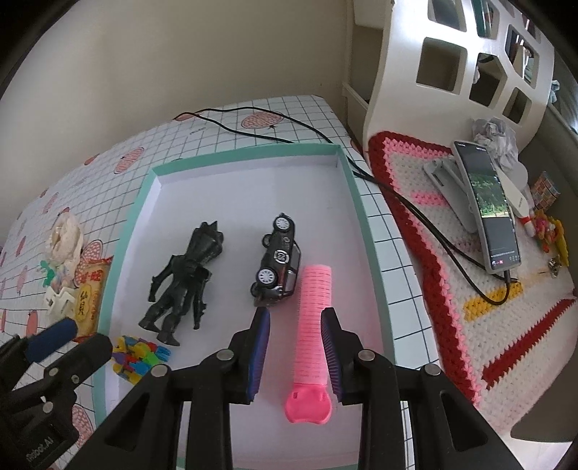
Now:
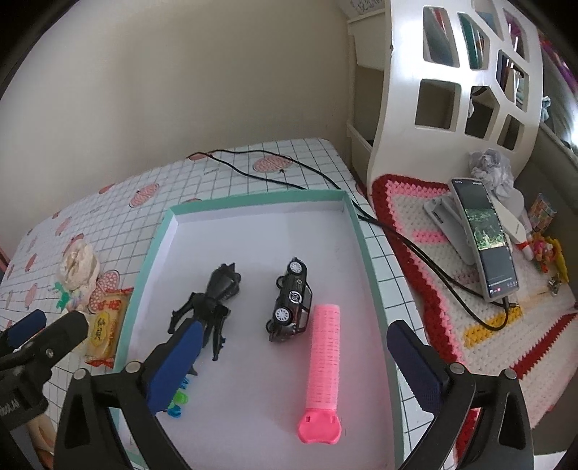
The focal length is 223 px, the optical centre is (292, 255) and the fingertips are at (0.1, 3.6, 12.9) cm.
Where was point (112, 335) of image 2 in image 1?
[94, 308]
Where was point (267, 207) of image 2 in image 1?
[255, 162]
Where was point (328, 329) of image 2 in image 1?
[318, 294]
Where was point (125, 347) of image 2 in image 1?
[107, 319]
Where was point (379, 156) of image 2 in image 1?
[376, 110]
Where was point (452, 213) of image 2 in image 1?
[454, 177]
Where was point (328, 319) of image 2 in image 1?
[318, 282]
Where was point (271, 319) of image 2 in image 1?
[255, 282]
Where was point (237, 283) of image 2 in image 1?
[220, 243]
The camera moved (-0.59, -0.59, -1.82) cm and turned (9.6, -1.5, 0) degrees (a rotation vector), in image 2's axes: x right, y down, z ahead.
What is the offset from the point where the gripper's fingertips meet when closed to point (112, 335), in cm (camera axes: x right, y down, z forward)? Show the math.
Same point in image 1: (94, 308)
Lens distortion: too large to triangulate
Depth by eye ~ 15.9 cm
Right of the camera ~ -18.3 cm
Down from the camera ~ 8.1 cm
Offset = (right, down, depth) - fingertips = (-18.3, 8.1, 15.9) - (0.1, 3.6, 12.9) = (-18.4, 4.5, 3.0) cm
Would the fingertips close on that exact spot? no
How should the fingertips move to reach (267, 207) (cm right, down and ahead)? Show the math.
Same point in image 1: (255, 162)
Lens distortion: small
Without the rotation = (255, 162) rotated by (-9.6, 1.5, 0) degrees = (263, 204)
Disparity in x = 263 - 267 = -4 px, too small to triangulate
Depth by eye ~ 26.9 cm
Right of the camera = (x - centre x) * depth / focal length = (267 - 292) * 26.9 / 223 = -3.0 cm
Down from the camera = (y - centre y) * depth / focal length = (207 - 255) * 26.9 / 223 = -5.8 cm
Offset = (right, down, depth) - fingertips = (-3.0, -5.8, 26.9) - (0.1, 3.6, 12.9) = (-3.1, -9.4, 14.0) cm
Would the fingertips close on that exact spot? no
